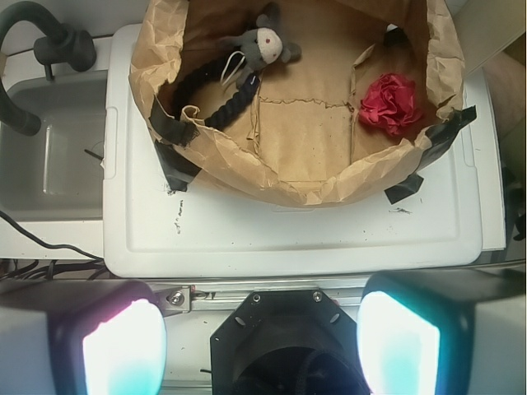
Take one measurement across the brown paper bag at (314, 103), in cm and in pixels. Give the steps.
Physical size: about 22.7 cm
Endpoints: (137, 103), (461, 103)
Apparent size = 461 - 137 = 324 px
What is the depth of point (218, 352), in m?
0.259
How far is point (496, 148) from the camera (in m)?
0.291
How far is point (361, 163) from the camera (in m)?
0.172
